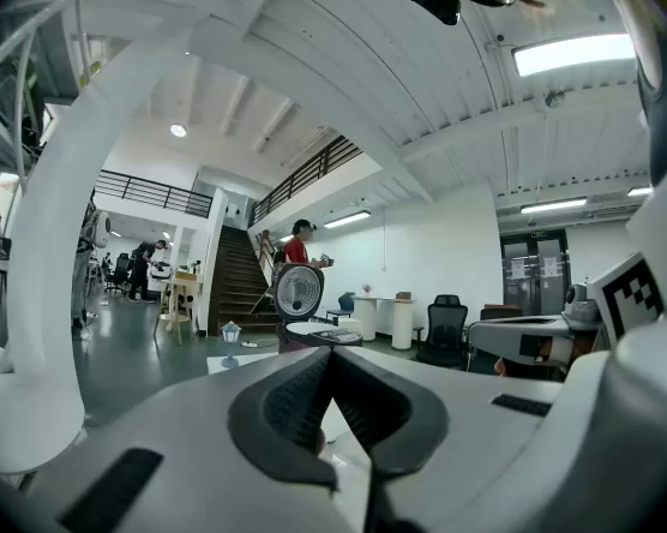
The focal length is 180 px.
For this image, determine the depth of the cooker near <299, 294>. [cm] 86.4 cm
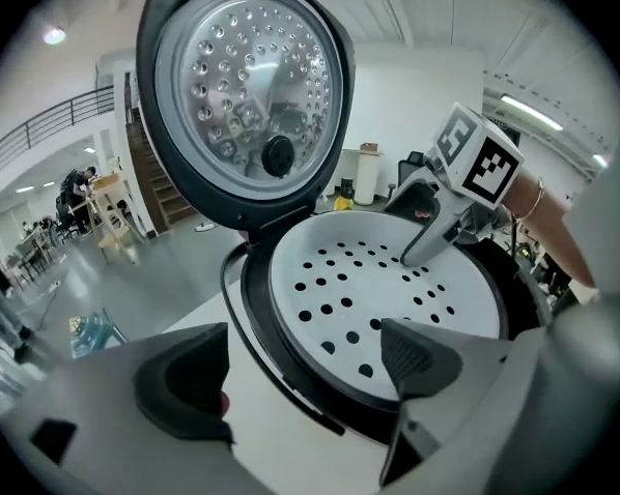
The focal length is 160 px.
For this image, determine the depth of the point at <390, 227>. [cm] 22.2 cm
